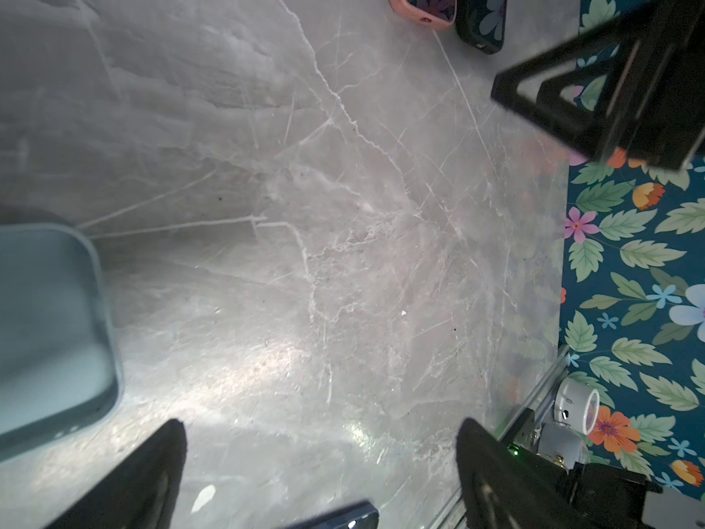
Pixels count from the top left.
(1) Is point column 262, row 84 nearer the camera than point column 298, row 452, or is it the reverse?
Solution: point column 262, row 84
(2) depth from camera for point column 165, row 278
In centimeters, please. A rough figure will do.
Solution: 13 cm
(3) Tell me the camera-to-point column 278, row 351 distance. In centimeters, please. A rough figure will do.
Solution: 17 cm
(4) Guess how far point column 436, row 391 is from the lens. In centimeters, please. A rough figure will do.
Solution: 30 cm
